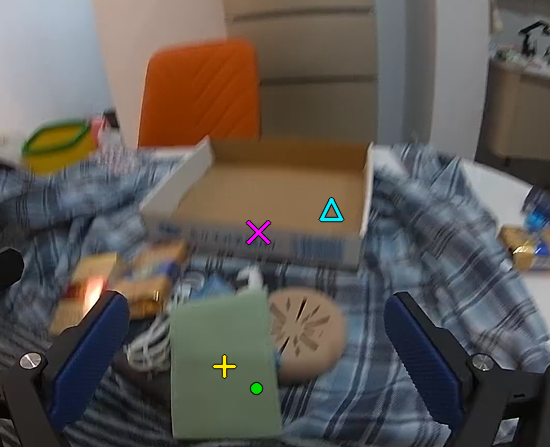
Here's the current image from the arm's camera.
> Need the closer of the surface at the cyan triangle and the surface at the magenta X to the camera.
surface at the magenta X
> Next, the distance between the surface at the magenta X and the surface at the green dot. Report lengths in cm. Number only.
15.2
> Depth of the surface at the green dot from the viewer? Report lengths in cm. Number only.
16.3
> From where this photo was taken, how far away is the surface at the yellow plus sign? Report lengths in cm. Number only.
17.4
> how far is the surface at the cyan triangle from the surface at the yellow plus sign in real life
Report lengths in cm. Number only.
23.0
